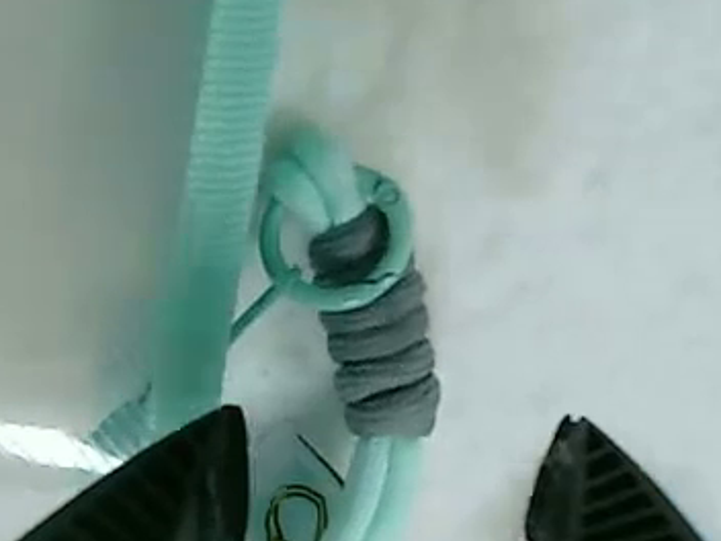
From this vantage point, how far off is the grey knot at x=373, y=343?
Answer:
14.8 cm
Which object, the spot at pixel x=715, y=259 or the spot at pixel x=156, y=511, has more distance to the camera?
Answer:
the spot at pixel x=715, y=259
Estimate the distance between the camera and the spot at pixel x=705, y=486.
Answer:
18.4 cm
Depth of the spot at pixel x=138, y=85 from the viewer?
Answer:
14.2 cm
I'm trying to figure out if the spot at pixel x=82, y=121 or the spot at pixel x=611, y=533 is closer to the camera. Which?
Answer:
the spot at pixel x=611, y=533
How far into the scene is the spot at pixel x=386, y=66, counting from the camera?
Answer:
15.1 cm
